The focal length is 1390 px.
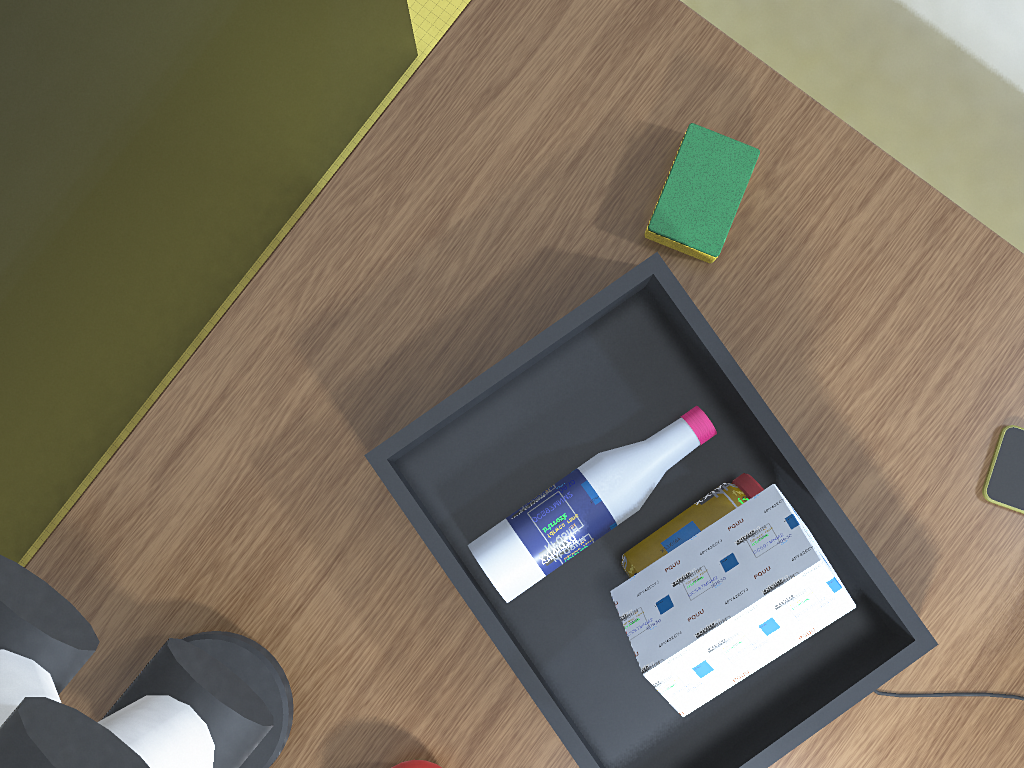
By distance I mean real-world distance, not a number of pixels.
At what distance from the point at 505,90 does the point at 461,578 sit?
1.455ft

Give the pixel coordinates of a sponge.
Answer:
(702, 193)

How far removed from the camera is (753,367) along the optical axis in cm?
123.9

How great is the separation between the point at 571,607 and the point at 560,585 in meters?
0.021

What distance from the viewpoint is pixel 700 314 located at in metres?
1.167

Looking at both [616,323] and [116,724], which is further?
[616,323]

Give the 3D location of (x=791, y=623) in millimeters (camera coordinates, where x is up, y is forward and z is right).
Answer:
(-183, 1058, 213)

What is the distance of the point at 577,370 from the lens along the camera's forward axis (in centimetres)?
123.5

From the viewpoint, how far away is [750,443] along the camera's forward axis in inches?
48.44

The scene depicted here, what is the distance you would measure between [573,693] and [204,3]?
2.477ft

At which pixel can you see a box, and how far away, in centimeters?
(729, 601), 105.4 centimeters

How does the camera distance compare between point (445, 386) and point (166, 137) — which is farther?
point (166, 137)

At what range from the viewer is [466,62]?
4.142ft

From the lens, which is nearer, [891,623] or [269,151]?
[891,623]

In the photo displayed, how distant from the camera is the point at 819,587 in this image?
3.424ft

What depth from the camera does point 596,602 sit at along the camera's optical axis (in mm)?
1218

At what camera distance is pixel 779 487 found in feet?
4.026

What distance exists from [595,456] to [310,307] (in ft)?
0.947

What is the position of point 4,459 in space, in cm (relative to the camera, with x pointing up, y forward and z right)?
(-9.5, 174.4, -63.8)
